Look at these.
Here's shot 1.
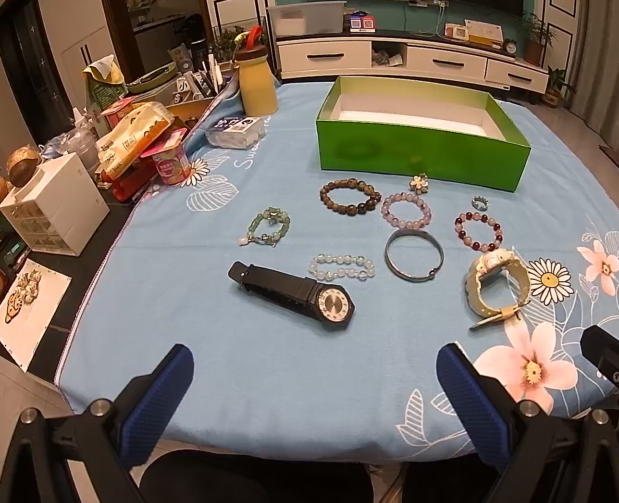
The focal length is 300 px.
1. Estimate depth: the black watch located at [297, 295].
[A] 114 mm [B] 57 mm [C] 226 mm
C
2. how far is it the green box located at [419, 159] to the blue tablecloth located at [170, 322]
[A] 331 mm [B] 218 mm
A
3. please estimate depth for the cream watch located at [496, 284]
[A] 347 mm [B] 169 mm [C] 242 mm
C
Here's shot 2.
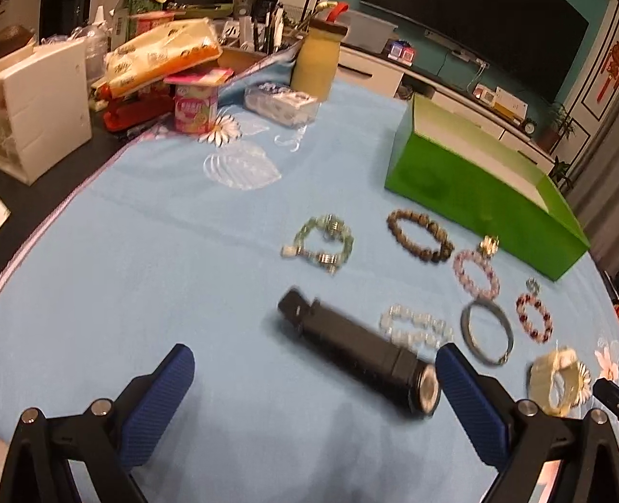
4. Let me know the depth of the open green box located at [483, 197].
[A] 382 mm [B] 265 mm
B
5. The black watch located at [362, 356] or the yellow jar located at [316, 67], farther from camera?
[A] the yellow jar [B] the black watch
A
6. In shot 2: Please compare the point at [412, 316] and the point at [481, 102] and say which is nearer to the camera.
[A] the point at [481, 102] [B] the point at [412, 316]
B
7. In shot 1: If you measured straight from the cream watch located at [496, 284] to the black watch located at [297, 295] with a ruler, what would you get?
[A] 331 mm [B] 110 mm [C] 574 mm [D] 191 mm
D
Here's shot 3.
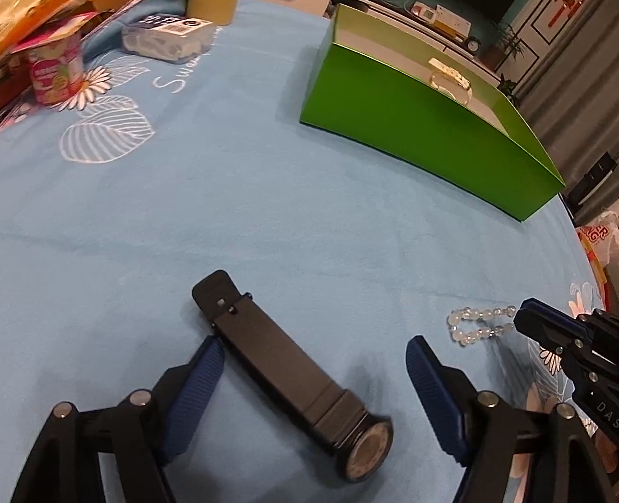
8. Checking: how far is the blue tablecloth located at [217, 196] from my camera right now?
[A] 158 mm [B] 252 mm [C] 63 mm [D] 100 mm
A
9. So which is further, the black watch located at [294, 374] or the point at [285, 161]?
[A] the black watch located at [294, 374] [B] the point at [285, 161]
B
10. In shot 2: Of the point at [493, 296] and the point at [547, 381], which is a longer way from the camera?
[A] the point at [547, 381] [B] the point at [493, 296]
B
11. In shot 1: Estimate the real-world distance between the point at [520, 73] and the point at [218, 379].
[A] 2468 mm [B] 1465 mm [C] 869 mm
A
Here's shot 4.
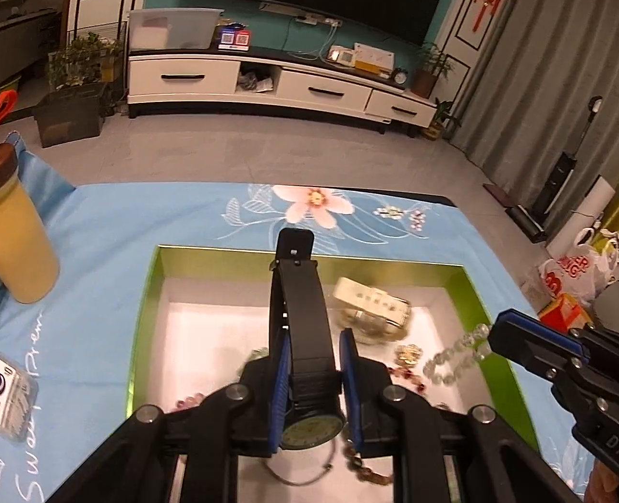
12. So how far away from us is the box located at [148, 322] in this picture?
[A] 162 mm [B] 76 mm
A
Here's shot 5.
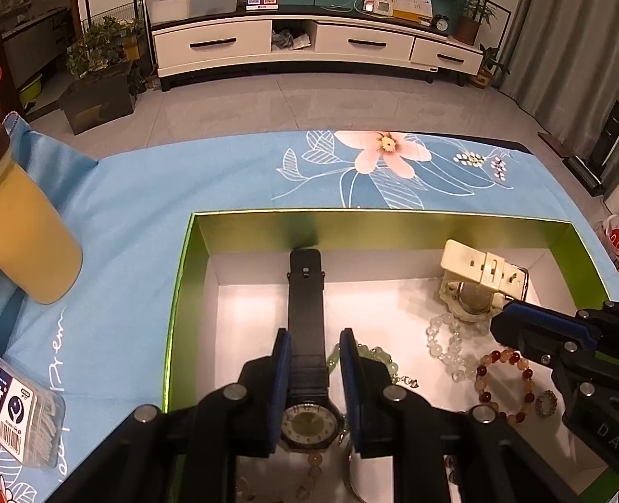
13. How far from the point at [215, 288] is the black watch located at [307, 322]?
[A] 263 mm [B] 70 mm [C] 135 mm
B
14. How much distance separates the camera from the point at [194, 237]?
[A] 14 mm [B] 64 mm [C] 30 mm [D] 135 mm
D
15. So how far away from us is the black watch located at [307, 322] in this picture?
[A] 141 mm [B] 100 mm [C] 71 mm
A
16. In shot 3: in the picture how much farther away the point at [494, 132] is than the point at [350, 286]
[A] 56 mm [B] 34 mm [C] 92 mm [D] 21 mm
B
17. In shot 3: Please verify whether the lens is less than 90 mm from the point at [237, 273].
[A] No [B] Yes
A
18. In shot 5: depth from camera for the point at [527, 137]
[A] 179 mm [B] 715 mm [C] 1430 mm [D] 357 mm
C
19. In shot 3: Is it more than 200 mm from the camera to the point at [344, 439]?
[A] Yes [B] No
B
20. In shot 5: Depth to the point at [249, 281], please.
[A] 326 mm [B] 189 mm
B
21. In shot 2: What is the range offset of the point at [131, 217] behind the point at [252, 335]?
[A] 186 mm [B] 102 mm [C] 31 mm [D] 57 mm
C
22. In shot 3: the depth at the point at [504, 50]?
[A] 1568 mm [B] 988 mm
A
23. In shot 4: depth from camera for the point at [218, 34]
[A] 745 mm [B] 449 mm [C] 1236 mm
C
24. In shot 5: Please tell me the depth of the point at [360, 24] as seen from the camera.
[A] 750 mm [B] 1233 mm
B
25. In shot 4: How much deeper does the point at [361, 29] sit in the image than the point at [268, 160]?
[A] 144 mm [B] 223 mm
B
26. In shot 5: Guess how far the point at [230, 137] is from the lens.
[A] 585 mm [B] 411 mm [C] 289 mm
C
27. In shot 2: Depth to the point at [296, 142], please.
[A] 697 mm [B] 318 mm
B
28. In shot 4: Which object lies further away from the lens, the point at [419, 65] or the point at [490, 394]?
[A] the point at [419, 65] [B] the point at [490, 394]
A
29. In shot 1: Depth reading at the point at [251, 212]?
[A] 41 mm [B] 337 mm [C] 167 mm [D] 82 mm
B
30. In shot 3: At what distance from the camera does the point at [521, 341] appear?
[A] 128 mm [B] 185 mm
B
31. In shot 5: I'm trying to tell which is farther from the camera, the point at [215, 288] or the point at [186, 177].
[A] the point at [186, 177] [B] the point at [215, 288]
A
